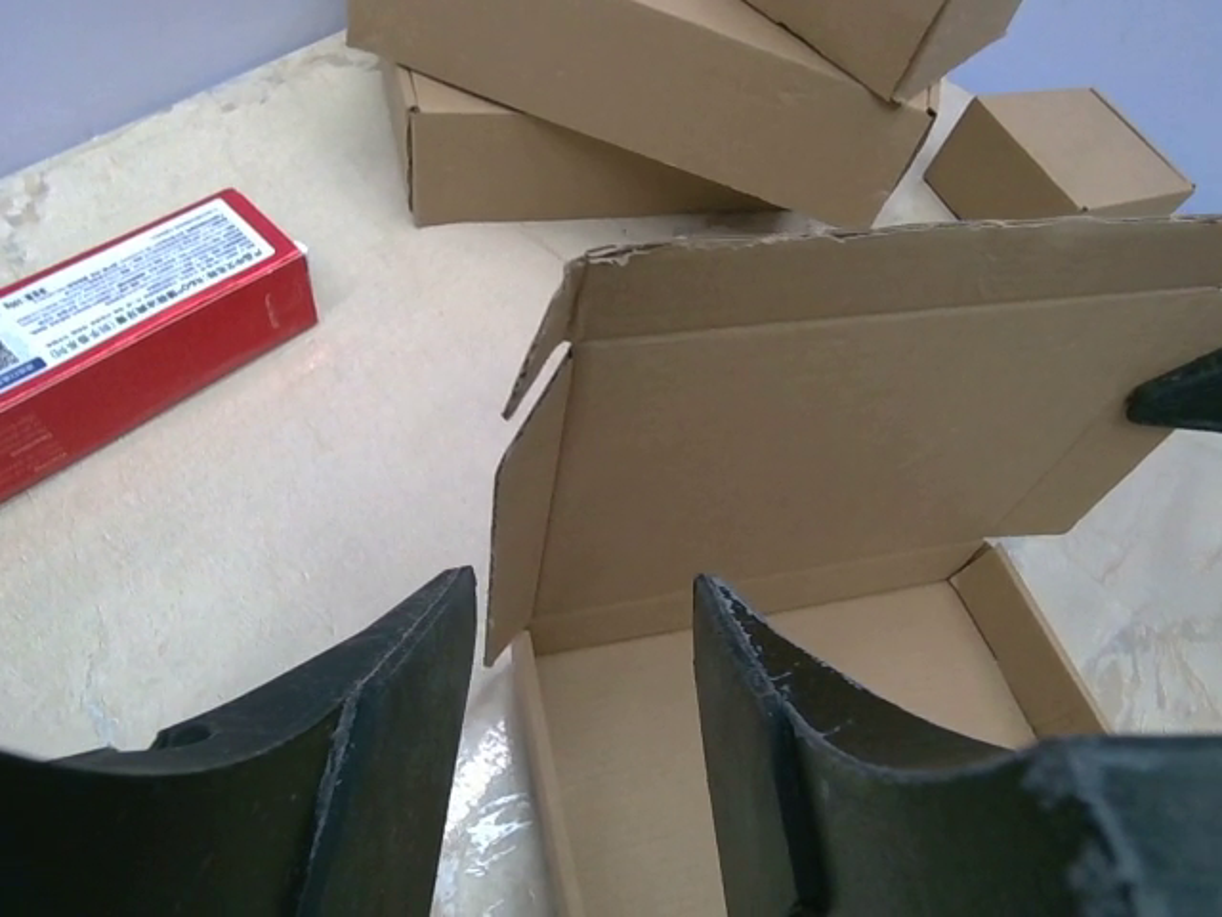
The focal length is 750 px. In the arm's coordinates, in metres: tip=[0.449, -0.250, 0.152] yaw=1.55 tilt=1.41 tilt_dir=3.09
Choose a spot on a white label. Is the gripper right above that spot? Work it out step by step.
White label: at (104, 295)
Spot straight below the gripper: (529, 724)
Error right in the picture ≈ -0.167 m
Error up in the picture ≈ 0.139 m
Picture right, in the arm's axes = (cos(yaw), sin(yaw)) = (cos(1.55), sin(1.55)) = (0.021, 1.000)
Picture up, in the arm's axes = (-sin(yaw), cos(yaw)) = (-1.000, 0.021)
Move = error right × picture right + error up × picture up = -0.167 × (0.021, 1.000) + 0.139 × (-1.000, 0.021) = (-0.143, -0.164) m
Goal = tip + move = (0.449, -0.250) + (-0.143, -0.164) = (0.306, -0.414) m
Length of the move = √((-0.143)² + (-0.164)²) = 0.218 m
Lined up (within 0.02 m)? 0.218 ≥ 0.02, so no
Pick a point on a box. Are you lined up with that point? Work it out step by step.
Box: at (1024, 153)
Spot straight below the gripper: (529, 724)
Error right in the picture ≈ 0.264 m
Error up in the picture ≈ 0.326 m
Picture right, in the arm's axes = (cos(yaw), sin(yaw)) = (cos(1.55), sin(1.55)) = (0.021, 1.000)
Picture up, in the arm's axes = (-sin(yaw), cos(yaw)) = (-1.000, 0.021)
Move = error right × picture right + error up × picture up = 0.264 × (0.021, 1.000) + 0.326 × (-1.000, 0.021) = (-0.320, 0.271) m
Goal = tip + move = (0.449, -0.250) + (-0.320, 0.271) = (0.129, 0.021) m
Length of the move = √((-0.320)² + 0.271²) = 0.419 m
Lined up (within 0.02 m)? 0.419 ≥ 0.02, so no
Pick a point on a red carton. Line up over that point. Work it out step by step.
Red carton: at (128, 325)
Spot straight below the gripper: (529, 724)
Error right in the picture ≈ -0.155 m
Error up in the picture ≈ 0.126 m
Picture right, in the arm's axes = (cos(yaw), sin(yaw)) = (cos(1.55), sin(1.55)) = (0.021, 1.000)
Picture up, in the arm's axes = (-sin(yaw), cos(yaw)) = (-1.000, 0.021)
Move = error right × picture right + error up × picture up = -0.155 × (0.021, 1.000) + 0.126 × (-1.000, 0.021) = (-0.129, -0.152) m
Goal = tip + move = (0.449, -0.250) + (-0.129, -0.152) = (0.320, -0.402) m
Length of the move = √((-0.129)² + (-0.152)²) = 0.199 m
Lined up already (within 0.02 m)? 0.199 ≥ 0.02, so no
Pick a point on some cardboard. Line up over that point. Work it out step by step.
Cardboard: at (718, 96)
Spot straight below the gripper: (529, 724)
Error right in the picture ≈ 0.058 m
Error up in the picture ≈ 0.245 m
Picture right, in the arm's axes = (cos(yaw), sin(yaw)) = (cos(1.55), sin(1.55)) = (0.021, 1.000)
Picture up, in the arm's axes = (-sin(yaw), cos(yaw)) = (-1.000, 0.021)
Move = error right × picture right + error up × picture up = 0.058 × (0.021, 1.000) + 0.245 × (-1.000, 0.021) = (-0.244, 0.063) m
Goal = tip + move = (0.449, -0.250) + (-0.244, 0.063) = (0.205, -0.187) m
Length of the move = √((-0.244)² + 0.063²) = 0.252 m
Lined up already (within 0.02 m)? 0.252 ≥ 0.02, so no
